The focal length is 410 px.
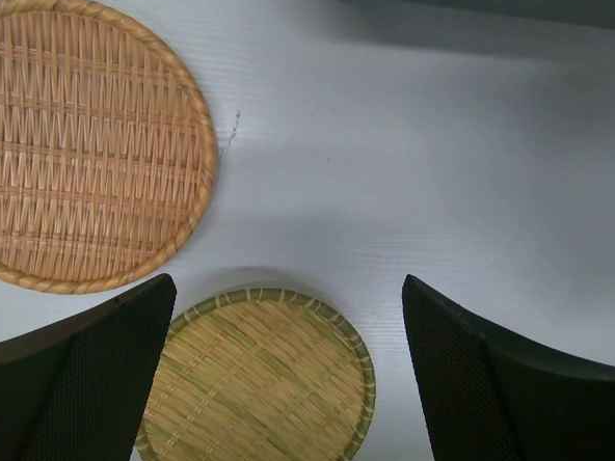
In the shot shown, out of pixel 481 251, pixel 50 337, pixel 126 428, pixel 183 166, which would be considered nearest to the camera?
pixel 50 337

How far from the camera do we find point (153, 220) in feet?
0.870

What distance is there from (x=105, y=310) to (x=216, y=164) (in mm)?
190

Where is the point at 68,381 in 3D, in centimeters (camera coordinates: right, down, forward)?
(-4.9, 3.1, 8.1)

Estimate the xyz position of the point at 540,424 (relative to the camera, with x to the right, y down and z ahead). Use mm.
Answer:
(35, 29, 61)

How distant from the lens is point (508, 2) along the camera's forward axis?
0.293 meters

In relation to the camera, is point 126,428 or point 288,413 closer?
point 126,428

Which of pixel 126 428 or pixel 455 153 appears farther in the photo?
pixel 455 153

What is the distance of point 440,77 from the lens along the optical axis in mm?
302

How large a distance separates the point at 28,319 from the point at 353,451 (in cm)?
25.5

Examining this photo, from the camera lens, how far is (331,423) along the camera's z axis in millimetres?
313

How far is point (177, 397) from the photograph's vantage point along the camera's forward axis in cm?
28.8

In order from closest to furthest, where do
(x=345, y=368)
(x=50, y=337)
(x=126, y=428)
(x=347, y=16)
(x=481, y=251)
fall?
(x=50, y=337)
(x=126, y=428)
(x=347, y=16)
(x=345, y=368)
(x=481, y=251)

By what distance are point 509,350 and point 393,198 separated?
23.5cm

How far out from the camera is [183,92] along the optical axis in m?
0.253

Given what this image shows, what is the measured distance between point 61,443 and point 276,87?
0.813 ft

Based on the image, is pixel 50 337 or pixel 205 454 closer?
pixel 50 337

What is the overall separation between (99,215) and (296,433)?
0.216 m

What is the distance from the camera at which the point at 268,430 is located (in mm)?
310

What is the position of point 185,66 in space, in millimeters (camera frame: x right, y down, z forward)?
(-80, -108, 268)

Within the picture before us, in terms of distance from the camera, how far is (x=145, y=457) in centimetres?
28.2

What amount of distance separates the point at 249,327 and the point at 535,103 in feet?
0.914

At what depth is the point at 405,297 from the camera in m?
0.141
